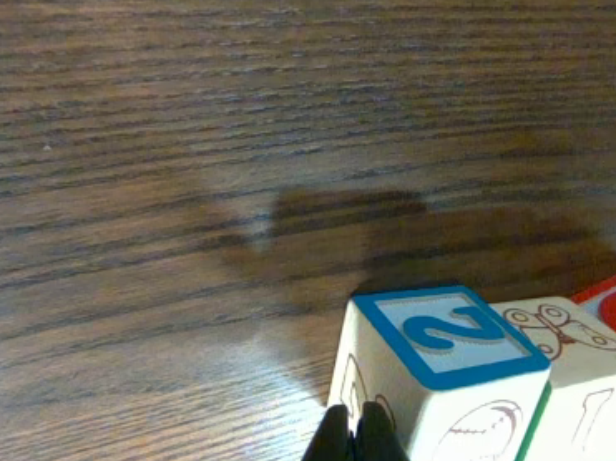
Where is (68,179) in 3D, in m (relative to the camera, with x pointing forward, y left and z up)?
(0.082, 0.034, 0.007)

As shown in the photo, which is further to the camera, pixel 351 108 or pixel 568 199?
pixel 568 199

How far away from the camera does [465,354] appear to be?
0.309 ft

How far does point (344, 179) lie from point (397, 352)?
0.032m

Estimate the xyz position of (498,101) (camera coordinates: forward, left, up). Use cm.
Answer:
(10.2, -3.7, 2.5)

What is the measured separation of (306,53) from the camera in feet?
0.282

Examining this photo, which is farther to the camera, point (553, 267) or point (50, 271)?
point (553, 267)

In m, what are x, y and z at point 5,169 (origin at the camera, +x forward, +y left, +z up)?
(0.078, 0.041, 0.008)

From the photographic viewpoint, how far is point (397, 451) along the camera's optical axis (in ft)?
0.238

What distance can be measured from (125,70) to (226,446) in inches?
3.06

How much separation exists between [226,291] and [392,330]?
31mm

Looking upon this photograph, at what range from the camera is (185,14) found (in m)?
0.078

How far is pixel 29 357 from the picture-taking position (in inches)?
3.58

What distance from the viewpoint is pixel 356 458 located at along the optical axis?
73 millimetres

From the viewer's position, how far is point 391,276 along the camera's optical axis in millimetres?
111

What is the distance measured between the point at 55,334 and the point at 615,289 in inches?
5.06

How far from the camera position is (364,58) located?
0.089 m

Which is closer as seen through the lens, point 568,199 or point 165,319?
point 165,319

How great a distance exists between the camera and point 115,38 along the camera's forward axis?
76 millimetres

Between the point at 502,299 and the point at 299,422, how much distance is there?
0.056 meters
